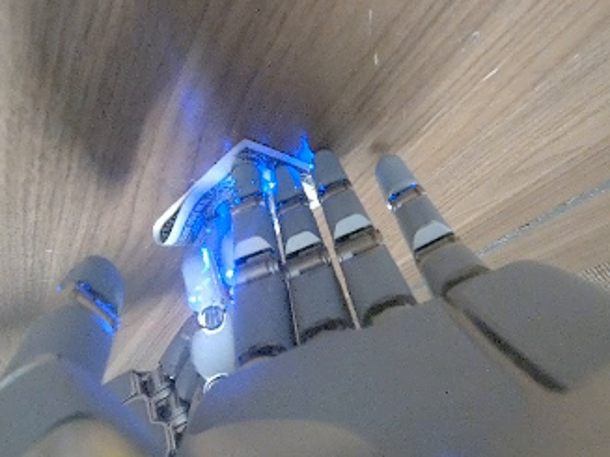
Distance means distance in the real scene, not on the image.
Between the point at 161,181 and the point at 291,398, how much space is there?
0.095m

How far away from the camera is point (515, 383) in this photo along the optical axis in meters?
0.060

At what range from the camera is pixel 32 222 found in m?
0.145

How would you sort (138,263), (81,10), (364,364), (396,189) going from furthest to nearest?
1. (138,263)
2. (396,189)
3. (81,10)
4. (364,364)

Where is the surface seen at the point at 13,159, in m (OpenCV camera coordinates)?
(-0.084, -0.018, 0.120)

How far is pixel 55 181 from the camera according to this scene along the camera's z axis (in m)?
0.131

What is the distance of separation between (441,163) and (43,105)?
0.425ft

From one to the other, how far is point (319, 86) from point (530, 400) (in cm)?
8.8

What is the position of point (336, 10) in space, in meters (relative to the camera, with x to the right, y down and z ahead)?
(0.008, -0.047, 0.099)

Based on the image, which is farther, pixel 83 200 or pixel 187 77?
pixel 83 200

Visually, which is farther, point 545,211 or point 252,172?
point 545,211

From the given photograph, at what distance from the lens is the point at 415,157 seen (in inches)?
6.02

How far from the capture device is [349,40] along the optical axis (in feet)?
0.349

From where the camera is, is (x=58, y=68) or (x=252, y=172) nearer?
(x=58, y=68)

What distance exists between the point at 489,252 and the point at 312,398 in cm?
20.7

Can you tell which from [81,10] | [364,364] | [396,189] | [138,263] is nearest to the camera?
[364,364]

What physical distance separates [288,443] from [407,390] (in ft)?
0.062

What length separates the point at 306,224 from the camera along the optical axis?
0.356 feet

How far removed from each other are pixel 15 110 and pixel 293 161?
7.7 centimetres

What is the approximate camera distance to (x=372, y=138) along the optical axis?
0.461 feet

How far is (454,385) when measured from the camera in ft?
0.202

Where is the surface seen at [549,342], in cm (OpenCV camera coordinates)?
(3.7, 1.6, 6.3)

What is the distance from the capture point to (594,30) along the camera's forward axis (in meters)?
0.118
